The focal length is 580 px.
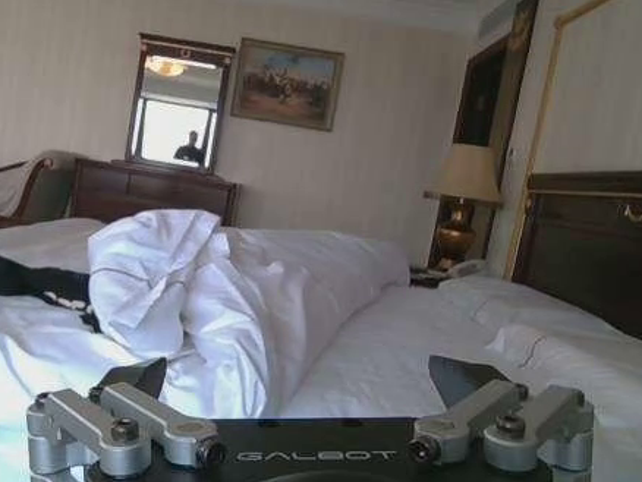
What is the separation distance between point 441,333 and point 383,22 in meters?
3.15

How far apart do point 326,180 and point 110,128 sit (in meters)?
1.67

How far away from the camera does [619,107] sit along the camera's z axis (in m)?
2.25

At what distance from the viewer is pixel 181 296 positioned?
3.187 feet

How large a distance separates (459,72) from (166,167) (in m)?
2.27

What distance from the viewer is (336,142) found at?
14.258 feet

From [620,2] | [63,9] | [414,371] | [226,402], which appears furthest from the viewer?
[63,9]

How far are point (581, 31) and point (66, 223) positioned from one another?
2.38 m

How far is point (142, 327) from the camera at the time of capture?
85.8cm

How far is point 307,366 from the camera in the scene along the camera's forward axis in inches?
43.65

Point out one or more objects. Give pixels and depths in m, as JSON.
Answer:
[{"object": "clothes", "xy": [18, 274], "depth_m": 1.165}]

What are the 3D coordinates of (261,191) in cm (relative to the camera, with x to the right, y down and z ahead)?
(-45.3, -37.6, 434.5)

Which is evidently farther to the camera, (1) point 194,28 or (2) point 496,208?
(1) point 194,28

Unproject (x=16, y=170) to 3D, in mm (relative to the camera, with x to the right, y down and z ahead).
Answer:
(-2283, -529, 4146)

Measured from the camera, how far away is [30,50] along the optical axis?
4107mm

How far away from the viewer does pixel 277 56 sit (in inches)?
166.95

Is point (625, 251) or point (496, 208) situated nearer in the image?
point (625, 251)

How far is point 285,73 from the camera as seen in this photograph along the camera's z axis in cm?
425.9
